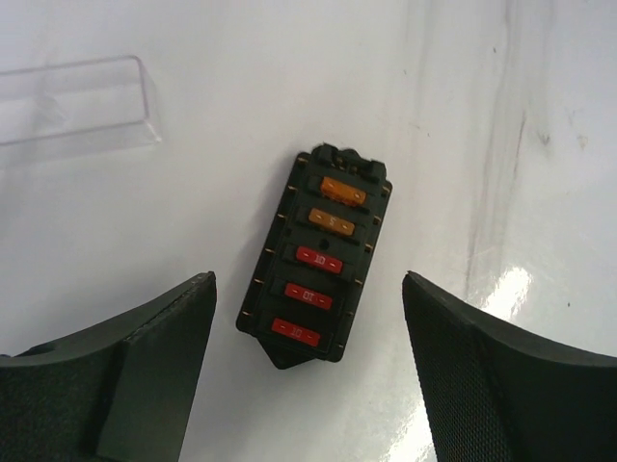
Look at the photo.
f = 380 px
**Question:** The white counter at (482, 77) is how far from the camera? I need it in cm.
**Answer:** 21.9 cm

**Question:** Based on this photo, what's the distance between the white counter at (482, 77) and the spot at (384, 266)? I need it in cm.
**Answer:** 12.8 cm

**Question:** Roughly how far is the spot at (99, 417) from the spot at (200, 23) in the actual scene? I need it in cm.
**Answer:** 20.8 cm

**Question:** Estimate the distance between the camera and the spot at (384, 266). I need it in cm.
**Answer:** 19.1 cm

**Question:** Which of the spot at (189, 133) and the spot at (410, 281) is at the front, depth-wise?
**Answer:** the spot at (410, 281)

**Question:** Judging from the image, how far is the spot at (189, 133) from the spot at (95, 299)? I need it in cm.
**Answer:** 9.4 cm

**Question:** Depth estimate for the spot at (95, 299), please. I need it in cm.
**Answer:** 17.6 cm

**Question:** Estimate how far from the lens the spot at (99, 417) is. I need it in cm.
**Answer:** 7.1 cm

